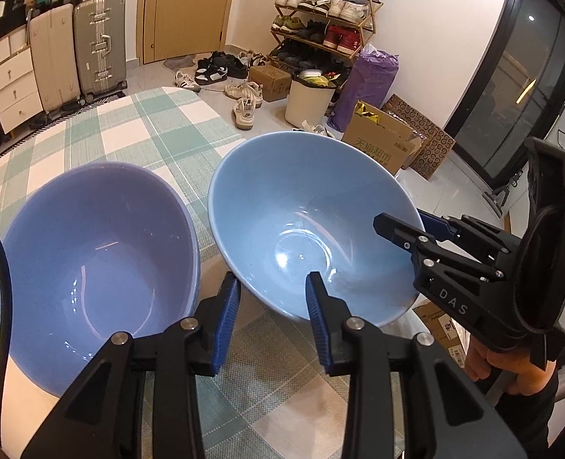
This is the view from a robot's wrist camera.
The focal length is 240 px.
Give the pixel coordinates of the darker blue bowl. (Use "N/A" if it's out of view.)
(95, 260)
Which object, the light blue bowl at (311, 221) or pixel (278, 57), has more distance to the camera? (Use "N/A" if it's out of view.)
pixel (278, 57)
How far into the scene is pixel (403, 90), counting from the camera? (Unit: inches) No need to be exact.
around 55 inches
Find the depth of the checked tablecloth at (134, 129). (Unit: inches) No need to be exact. (Use "N/A" if it's out of view.)
around 12 inches
